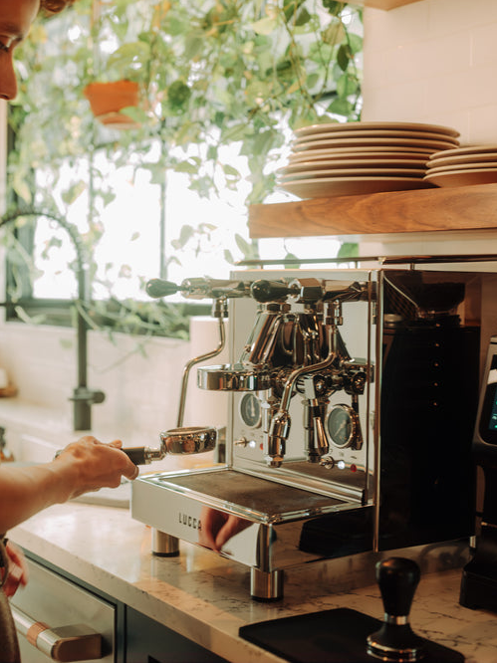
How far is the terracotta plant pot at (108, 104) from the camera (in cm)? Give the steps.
Endpoints: (83, 92), (139, 92)
Actual span ≈ 15.4 cm
Span in pixels = 139 − 83 = 56 px
Focal length ≈ 880 px
Depth = focal length × actual span / span in pixels = 880 × 15.4 / 56 = 242.0 cm
